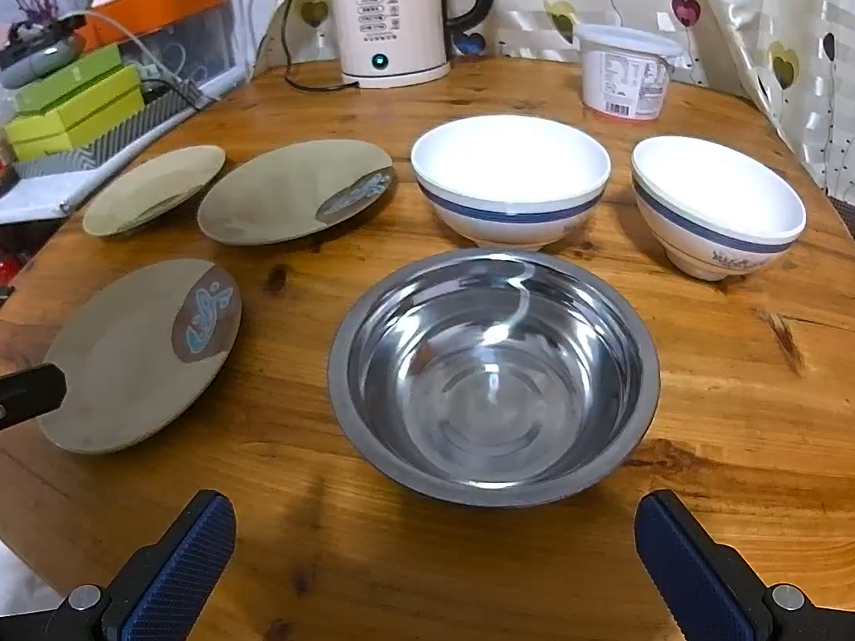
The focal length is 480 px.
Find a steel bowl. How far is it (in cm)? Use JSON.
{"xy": [495, 379], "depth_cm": 22.1}
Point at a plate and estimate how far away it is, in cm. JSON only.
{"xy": [140, 351], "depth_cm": 25.1}
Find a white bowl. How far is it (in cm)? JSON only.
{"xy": [720, 235], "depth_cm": 20.5}
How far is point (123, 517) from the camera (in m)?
0.186
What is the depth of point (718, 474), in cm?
18.1
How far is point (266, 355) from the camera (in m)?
0.246
